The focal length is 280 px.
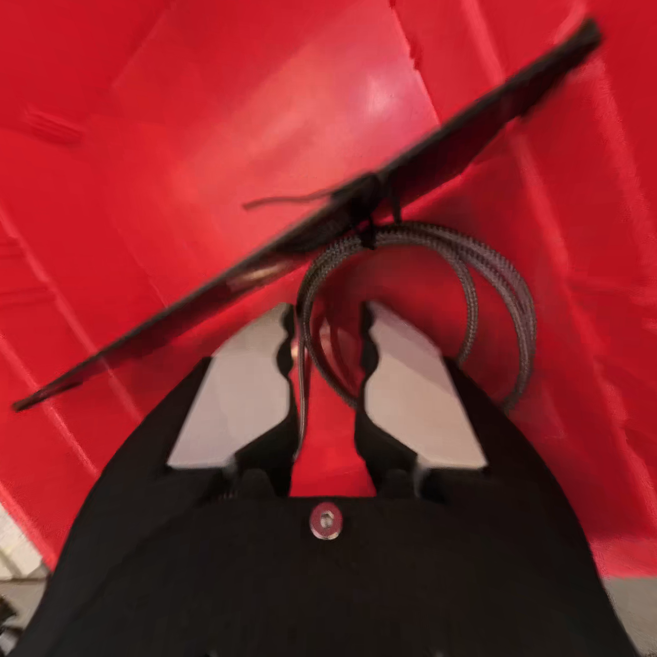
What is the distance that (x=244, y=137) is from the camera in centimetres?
13.5

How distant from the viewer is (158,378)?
0.540 feet

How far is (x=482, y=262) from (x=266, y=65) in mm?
128

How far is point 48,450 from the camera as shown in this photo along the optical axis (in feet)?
0.385

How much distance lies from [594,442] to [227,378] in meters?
0.134

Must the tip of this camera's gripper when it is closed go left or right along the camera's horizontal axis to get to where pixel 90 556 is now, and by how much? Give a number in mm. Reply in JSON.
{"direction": "left", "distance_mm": 41}

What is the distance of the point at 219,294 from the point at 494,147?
0.309 ft

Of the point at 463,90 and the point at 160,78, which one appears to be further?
the point at 160,78

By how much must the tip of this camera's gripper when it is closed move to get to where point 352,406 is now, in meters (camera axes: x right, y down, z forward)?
(0.013, 0.055, 0.012)

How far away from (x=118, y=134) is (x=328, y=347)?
0.170 m

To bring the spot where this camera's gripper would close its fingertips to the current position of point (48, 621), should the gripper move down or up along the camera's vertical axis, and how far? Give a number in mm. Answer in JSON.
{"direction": "down", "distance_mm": 55}

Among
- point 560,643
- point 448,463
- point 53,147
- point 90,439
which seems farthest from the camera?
point 53,147

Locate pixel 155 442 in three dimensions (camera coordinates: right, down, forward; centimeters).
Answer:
(-4.1, 2.7, 6.6)

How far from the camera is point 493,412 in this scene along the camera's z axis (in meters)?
0.073

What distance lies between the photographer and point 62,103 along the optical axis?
0.476 feet

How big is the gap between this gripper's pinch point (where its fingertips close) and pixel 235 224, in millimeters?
69

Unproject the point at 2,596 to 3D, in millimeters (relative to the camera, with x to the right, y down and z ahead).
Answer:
(-852, 702, 720)

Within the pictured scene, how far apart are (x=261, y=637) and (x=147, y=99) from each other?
21.3cm

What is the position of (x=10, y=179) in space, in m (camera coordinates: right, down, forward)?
(-0.159, -0.074, 0.138)

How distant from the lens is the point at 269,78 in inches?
4.90

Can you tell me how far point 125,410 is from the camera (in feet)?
0.475

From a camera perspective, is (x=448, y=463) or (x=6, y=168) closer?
(x=448, y=463)

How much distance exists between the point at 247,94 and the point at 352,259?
90 millimetres

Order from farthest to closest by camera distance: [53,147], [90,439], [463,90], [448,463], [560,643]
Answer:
[53,147] → [90,439] → [463,90] → [448,463] → [560,643]

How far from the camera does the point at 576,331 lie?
0.083 m

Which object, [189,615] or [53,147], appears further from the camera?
[53,147]

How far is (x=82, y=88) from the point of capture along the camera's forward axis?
0.143 meters
